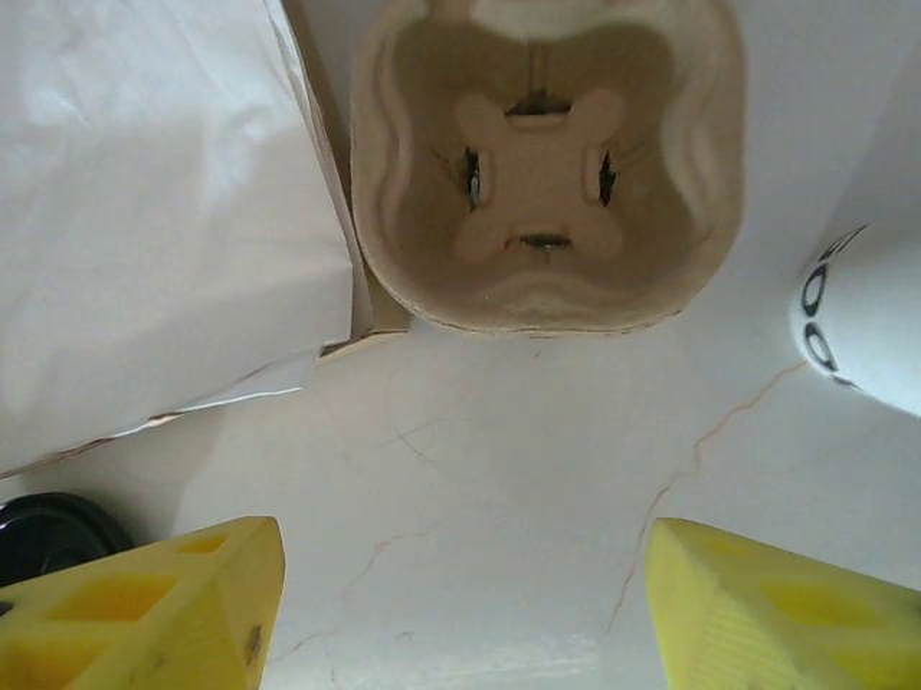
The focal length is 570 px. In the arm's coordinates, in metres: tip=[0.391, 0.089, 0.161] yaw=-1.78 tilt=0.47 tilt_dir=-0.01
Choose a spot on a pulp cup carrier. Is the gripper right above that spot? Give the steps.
Pulp cup carrier: pixel (547, 158)
Spot straight below the gripper: (498, 423)
Error right in the picture: about 0.018 m
Error up in the picture: about 0.098 m
Picture right, in the arm's axes = (cos(yaw), sin(yaw)) = (cos(-1.78), sin(-1.78)) = (-0.208, -0.978)
Picture up, in the arm's axes = (-sin(yaw), cos(yaw)) = (0.978, -0.208)
Move = error right * picture right + error up * picture up = 0.018 * (-0.208, -0.978) + 0.098 * (0.978, -0.208) = (0.092, -0.038) m
New position = tip + move = (0.391, 0.089) + (0.092, -0.038) = (0.483, 0.051) m
Distance to move = sqrt(0.092^2 + (-0.038)^2) = 0.100 m
Lined up (within 0.02 m)? 0.100 >= 0.02, so no
